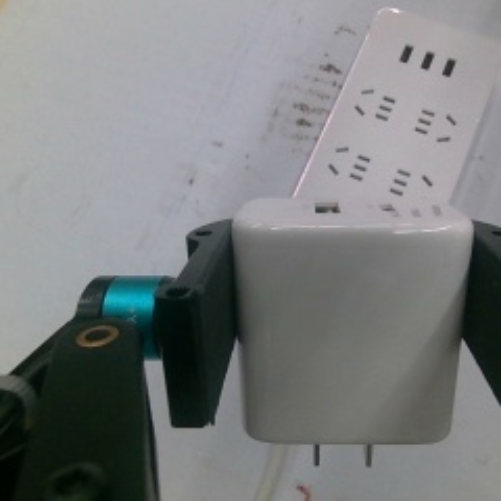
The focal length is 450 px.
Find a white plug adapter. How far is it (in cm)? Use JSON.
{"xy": [351, 318], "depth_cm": 9.8}
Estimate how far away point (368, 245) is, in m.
0.093
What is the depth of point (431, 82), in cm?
29.0
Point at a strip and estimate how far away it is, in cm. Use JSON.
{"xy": [408, 115], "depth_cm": 28.4}
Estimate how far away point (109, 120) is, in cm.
33.1
